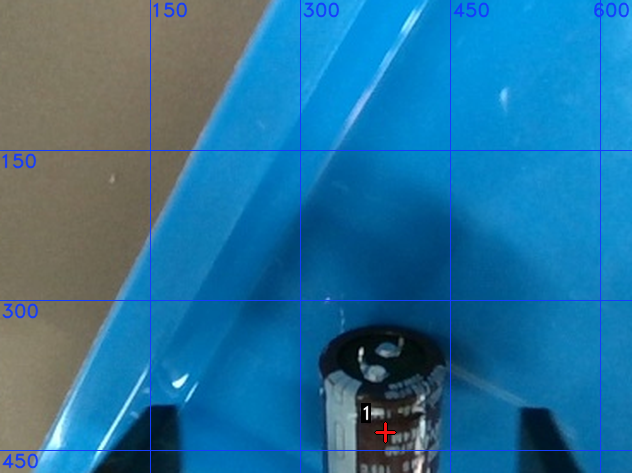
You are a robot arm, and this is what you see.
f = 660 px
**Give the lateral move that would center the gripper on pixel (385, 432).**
0.9cm right.

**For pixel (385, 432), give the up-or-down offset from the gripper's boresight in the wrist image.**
1.3cm up.

